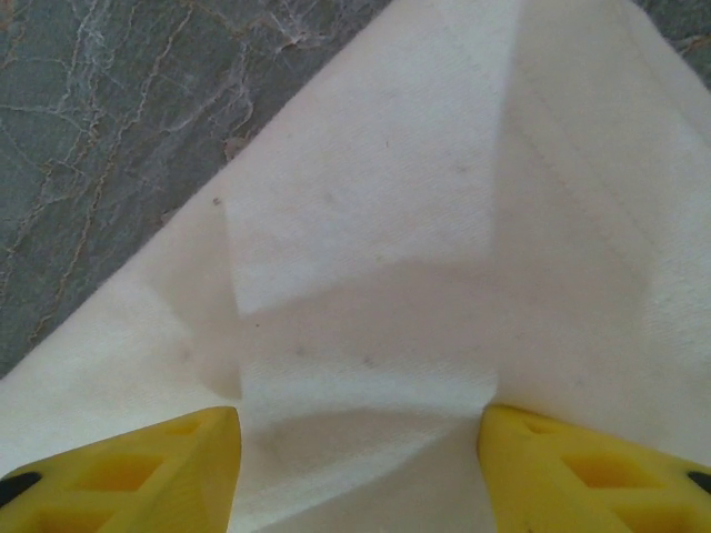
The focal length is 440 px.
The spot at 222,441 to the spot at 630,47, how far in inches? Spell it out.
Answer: four inches
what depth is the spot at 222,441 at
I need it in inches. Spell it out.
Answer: three inches
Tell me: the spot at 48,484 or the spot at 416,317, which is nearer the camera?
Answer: the spot at 48,484
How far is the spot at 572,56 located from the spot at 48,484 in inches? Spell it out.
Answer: five inches
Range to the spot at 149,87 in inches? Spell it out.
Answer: four inches
